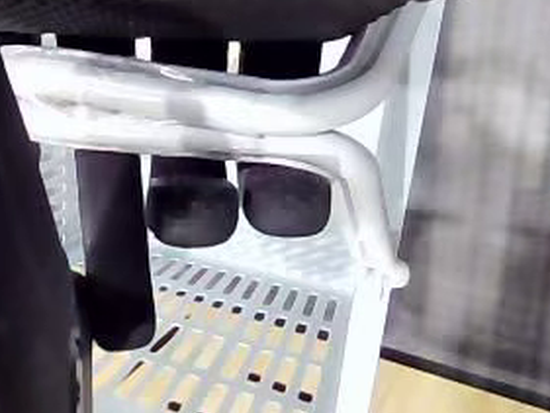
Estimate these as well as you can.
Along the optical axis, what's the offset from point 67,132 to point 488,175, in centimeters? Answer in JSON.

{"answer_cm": 63.3}

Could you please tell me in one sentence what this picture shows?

It is a close-up of shiny, silvery-white curved bars and dark rounded pieces above a white container with a slotted bottom.

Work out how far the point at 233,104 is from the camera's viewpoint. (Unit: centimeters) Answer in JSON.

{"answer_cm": 8.5}

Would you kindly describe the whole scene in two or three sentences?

Shiny, pale curved bars run across the upper part of the view, with dark rounded pieces hanging behind and below them. Beneath is a white basket whose slotted bottom lets a tan surface show through. On the right is a blurry grey surface with a dark lower edge, and a tan surface below it.

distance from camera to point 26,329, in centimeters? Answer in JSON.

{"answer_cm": 7.1}

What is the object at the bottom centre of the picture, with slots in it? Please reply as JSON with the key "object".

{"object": "white slotted basket"}

